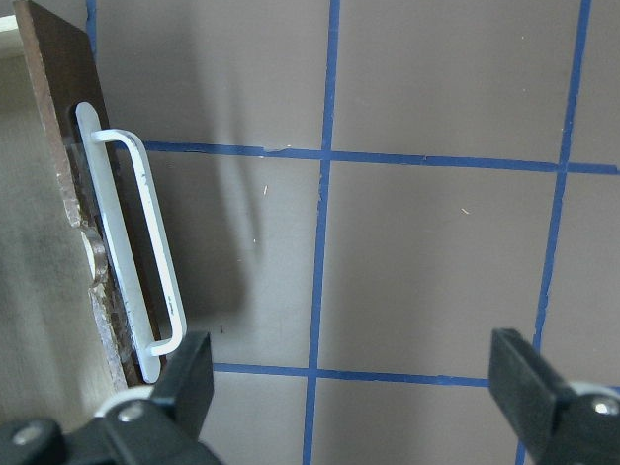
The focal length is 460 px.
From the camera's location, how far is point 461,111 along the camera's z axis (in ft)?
1.480

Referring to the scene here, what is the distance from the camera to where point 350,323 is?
0.492 m

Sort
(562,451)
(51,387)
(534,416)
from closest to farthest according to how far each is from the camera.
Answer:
(562,451)
(534,416)
(51,387)

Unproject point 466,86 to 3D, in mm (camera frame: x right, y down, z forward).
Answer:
(152, -142, 447)

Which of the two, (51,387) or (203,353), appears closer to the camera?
(203,353)

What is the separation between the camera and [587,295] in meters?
0.478

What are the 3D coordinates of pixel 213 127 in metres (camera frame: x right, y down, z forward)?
(-0.097, -0.105, 0.462)

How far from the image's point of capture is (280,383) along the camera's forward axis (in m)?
0.507

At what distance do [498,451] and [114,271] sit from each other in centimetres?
45.0

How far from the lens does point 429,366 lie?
1.632 feet

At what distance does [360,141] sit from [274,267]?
156mm

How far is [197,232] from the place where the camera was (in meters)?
0.481

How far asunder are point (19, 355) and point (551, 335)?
53.0 cm

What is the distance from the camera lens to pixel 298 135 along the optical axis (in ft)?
1.512

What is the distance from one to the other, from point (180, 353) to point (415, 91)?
0.388 meters

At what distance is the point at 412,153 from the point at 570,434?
0.391m

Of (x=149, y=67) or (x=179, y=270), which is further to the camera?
(x=179, y=270)

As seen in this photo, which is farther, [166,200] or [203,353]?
[166,200]

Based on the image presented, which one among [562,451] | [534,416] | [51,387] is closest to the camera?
[562,451]

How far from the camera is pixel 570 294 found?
47.8 cm

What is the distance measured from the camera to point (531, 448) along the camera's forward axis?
116mm

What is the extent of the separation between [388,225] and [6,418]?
0.420m

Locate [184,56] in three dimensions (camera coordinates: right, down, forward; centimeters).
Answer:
(-12.3, -17.1, 45.2)
